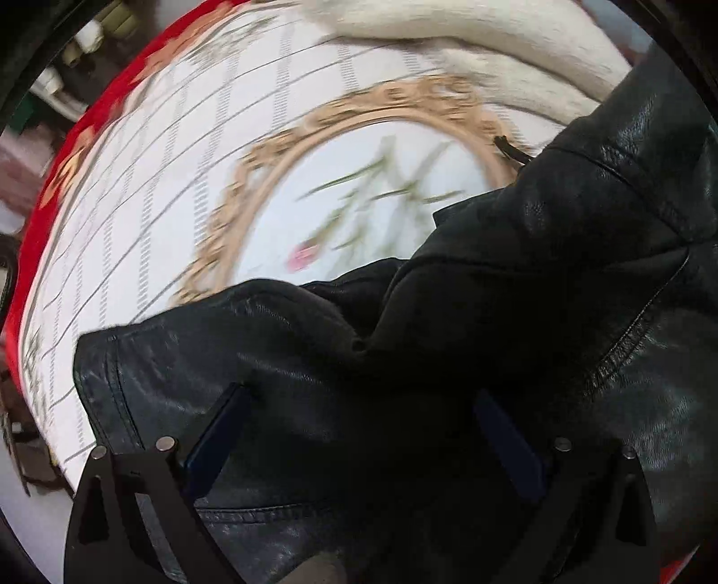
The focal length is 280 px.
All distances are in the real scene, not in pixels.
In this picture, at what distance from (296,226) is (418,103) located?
0.113 m

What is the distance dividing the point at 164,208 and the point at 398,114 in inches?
6.61

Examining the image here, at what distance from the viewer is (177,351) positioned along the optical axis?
0.131 meters

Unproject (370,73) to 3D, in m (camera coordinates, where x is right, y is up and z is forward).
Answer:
(0.007, 0.173, 0.152)

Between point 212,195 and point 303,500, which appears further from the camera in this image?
point 212,195

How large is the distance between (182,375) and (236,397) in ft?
0.202

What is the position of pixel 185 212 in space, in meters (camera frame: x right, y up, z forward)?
(-0.113, 0.060, 0.144)

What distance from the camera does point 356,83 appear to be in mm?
149

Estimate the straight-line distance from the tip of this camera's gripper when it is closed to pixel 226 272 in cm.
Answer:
8.8

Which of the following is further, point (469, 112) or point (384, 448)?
point (469, 112)

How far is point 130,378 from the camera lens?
13.2 cm

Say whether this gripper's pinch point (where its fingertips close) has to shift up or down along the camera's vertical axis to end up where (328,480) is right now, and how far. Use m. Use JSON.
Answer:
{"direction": "down", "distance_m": 0.047}

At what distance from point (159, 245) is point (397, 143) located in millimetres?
161

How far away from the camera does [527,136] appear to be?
0.129 m

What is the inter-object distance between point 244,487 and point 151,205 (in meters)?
0.199

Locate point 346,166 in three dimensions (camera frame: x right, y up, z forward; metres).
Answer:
(-0.008, 0.075, 0.135)

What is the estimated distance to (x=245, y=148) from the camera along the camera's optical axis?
0.147 meters

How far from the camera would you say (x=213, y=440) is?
0.241 ft

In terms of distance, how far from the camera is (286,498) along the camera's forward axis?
11.0 centimetres

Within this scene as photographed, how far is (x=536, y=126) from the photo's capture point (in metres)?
0.130

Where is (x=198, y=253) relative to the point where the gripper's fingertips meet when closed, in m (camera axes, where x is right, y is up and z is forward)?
(-0.094, 0.065, 0.007)

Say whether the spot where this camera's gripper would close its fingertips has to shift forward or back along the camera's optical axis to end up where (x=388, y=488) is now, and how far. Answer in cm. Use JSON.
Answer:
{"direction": "back", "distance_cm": 2.4}

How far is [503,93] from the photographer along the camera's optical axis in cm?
13.6

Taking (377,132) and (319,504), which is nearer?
(319,504)
